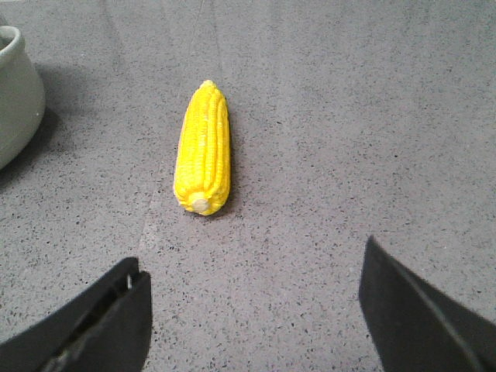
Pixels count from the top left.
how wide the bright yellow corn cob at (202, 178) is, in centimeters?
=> 4.6 centimeters or so.
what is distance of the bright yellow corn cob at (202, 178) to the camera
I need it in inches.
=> About 12.4 inches from the camera.
